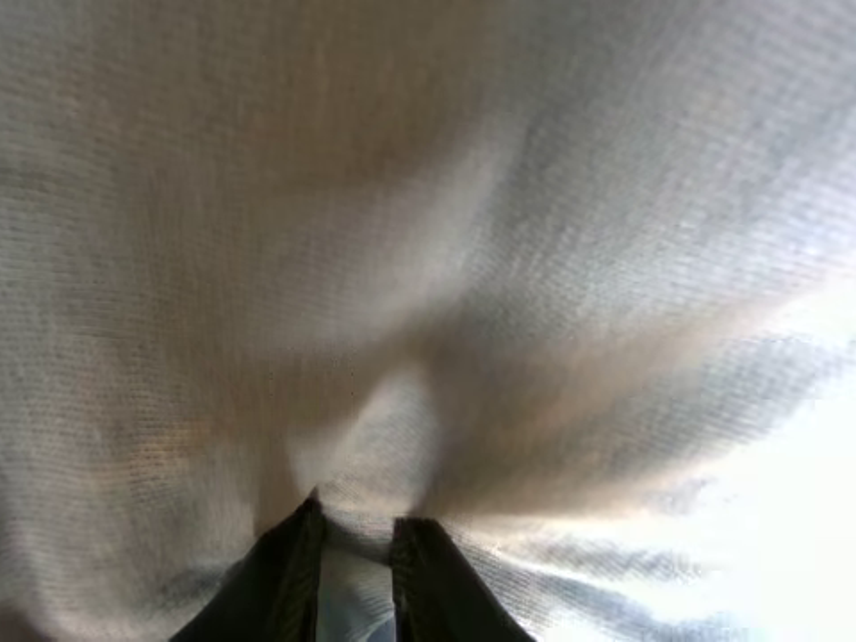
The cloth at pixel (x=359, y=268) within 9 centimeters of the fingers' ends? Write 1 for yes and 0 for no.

1

